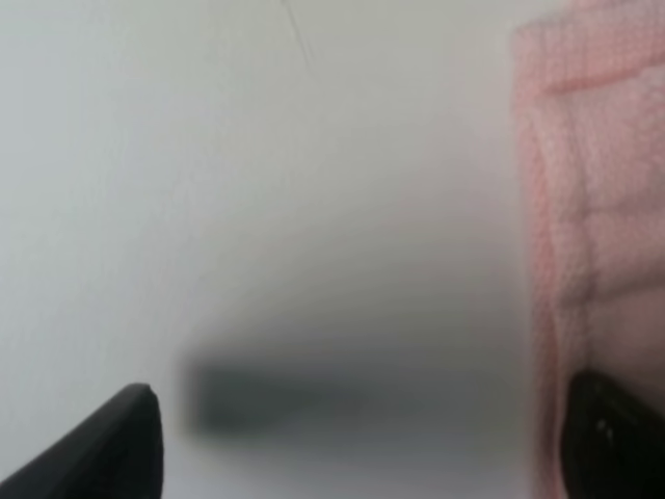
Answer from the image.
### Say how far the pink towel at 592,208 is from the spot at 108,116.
3.4 inches

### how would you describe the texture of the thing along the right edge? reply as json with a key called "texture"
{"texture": "soft and woven, with a ribbed band and a raised hem"}

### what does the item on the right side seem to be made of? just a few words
soft fabric, maybe terry cloth

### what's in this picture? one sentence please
a blurry close-up of a pale grey-white surface with part of a pink cloth along the right side, a dark smudgy shadow near the bottom, and black gripper tips in the lower corners.

